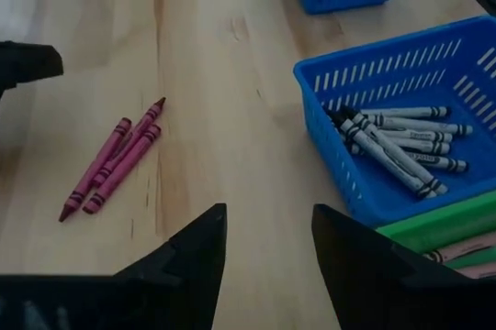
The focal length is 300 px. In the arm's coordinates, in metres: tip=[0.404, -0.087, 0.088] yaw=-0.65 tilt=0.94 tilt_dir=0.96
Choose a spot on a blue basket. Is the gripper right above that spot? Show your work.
Blue basket: at (460, 65)
Going straight down, the gripper lands at: (269, 278)
Gap right in the image ≈ 0.153 m
Gap up in the image ≈ 0.148 m
Image right, in the arm's axes = (cos(yaw), sin(yaw)) = (cos(-0.65), sin(-0.65)) = (0.796, -0.605)
Image up, in the arm's axes = (-sin(yaw), cos(yaw)) = (0.605, 0.796)
Move = gap right × image right + gap up × image up = 0.153 × (0.796, -0.605) + 0.148 × (0.605, 0.796) = (0.211, 0.025) m
New position = tip + move = (0.404, -0.087) + (0.211, 0.025) = (0.615, -0.062) m
Distance to move = √(0.211² + 0.025²) = 0.212 m
Lined up (within 0.02 m)? 0.212 ≥ 0.02, so no
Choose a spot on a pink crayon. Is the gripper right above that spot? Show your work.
Pink crayon: at (150, 136)
Going straight down, the gripper lands at: (269, 278)
Gap right in the image ≈ -0.089 m
Gap up in the image ≈ 0.103 m
Image right, in the arm's axes = (cos(yaw), sin(yaw)) = (cos(-0.65), sin(-0.65)) = (0.796, -0.605)
Image up, in the arm's axes = (-sin(yaw), cos(yaw)) = (0.605, 0.796)
Move = gap right × image right + gap up × image up = -0.089 × (0.796, -0.605) + 0.103 × (0.605, 0.796) = (-0.009, 0.136) m
New position = tip + move = (0.404, -0.087) + (-0.009, 0.136) = (0.395, 0.049) m
Distance to move = √((-0.009)² + 0.136²) = 0.136 m
Lined up (within 0.02 m)? 0.136 ≥ 0.02, so no
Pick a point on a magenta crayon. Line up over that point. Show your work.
Magenta crayon: at (76, 197)
Going straight down, the gripper lands at: (269, 278)
Gap right in the image ≈ -0.133 m
Gap up in the image ≈ 0.053 m
Image right, in the arm's axes = (cos(yaw), sin(yaw)) = (cos(-0.65), sin(-0.65)) = (0.796, -0.605)
Image up, in the arm's axes = (-sin(yaw), cos(yaw)) = (0.605, 0.796)
Move = gap right × image right + gap up × image up = -0.133 × (0.796, -0.605) + 0.053 × (0.605, 0.796) = (-0.074, 0.123) m
New position = tip + move = (0.404, -0.087) + (-0.074, 0.123) = (0.330, 0.036) m
Distance to move = √((-0.074)² + 0.123²) = 0.144 m
Already lined up (within 0.02 m)? 0.144 ≥ 0.02, so no
